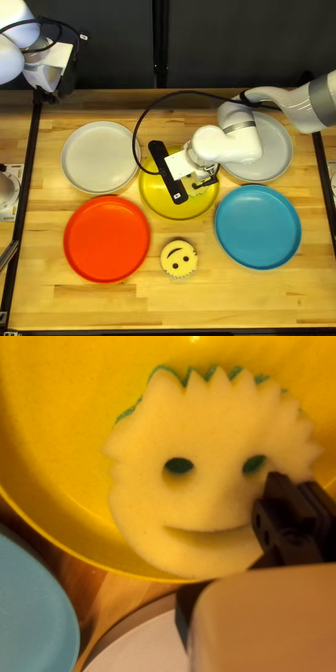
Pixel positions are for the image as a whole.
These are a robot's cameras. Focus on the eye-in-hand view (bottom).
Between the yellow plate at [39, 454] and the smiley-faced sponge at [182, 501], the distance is 0.079 m.
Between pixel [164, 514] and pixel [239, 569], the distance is 0.052 m.
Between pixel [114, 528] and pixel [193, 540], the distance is 0.061 m.
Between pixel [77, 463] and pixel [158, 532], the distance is 0.060 m.
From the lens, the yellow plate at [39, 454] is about 0.168 m away.
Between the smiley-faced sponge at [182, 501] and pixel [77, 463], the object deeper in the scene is pixel [77, 463].
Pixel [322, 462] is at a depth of 0.216 m.
